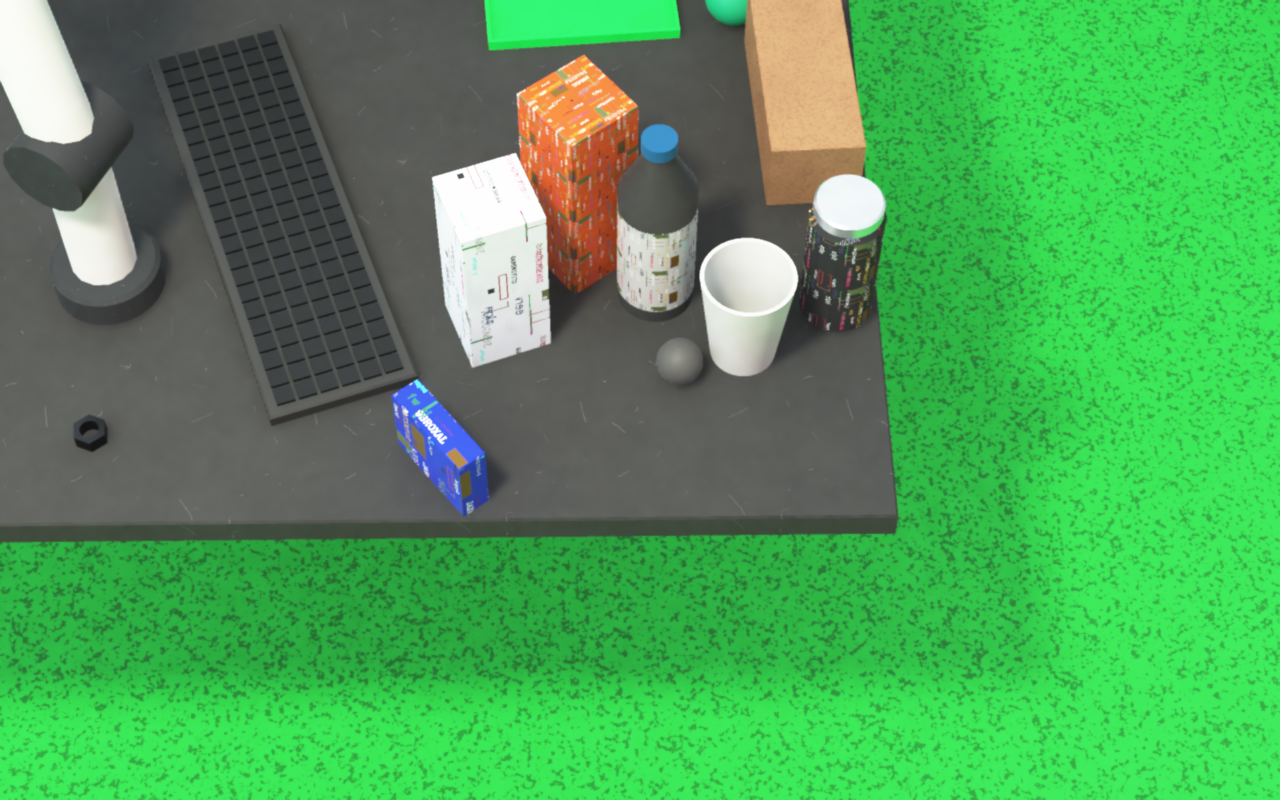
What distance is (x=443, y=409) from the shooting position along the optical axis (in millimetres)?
1804

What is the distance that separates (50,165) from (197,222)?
24.9 cm

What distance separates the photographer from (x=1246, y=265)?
9.353 feet

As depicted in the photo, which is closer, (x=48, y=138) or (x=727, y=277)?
(x=48, y=138)

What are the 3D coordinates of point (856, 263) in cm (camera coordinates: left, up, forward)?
(-18.0, 11.4, 185.6)

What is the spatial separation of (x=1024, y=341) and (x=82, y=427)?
1.319m

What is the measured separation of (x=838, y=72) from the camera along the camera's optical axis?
2010 millimetres

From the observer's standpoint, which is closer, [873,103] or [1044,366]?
[1044,366]

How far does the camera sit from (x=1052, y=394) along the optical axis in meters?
2.736

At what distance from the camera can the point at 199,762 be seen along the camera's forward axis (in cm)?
244.9

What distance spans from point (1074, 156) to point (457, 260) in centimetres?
136.1

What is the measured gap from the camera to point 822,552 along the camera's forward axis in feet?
8.553

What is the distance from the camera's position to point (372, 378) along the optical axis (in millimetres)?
1892

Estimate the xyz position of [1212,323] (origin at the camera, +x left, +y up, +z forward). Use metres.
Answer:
(-0.719, 0.096, 2.799)

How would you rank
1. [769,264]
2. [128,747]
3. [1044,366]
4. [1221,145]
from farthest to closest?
[1221,145] > [1044,366] > [128,747] > [769,264]

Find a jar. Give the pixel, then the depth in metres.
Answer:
[842, 253], 1.844 metres

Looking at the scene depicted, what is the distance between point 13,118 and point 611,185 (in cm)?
59.5

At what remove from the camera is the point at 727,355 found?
74.40 inches
